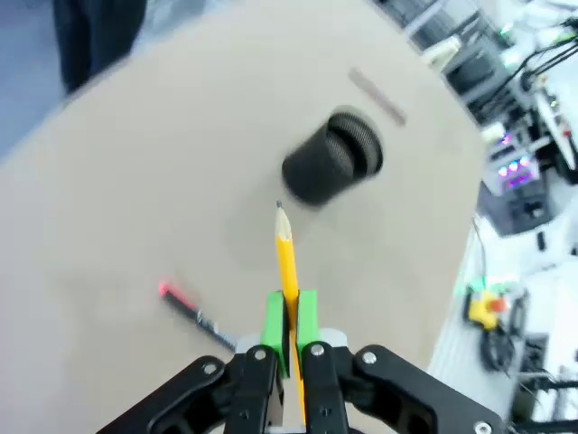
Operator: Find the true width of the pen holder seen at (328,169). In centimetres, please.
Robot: Approximately 7.0 cm.
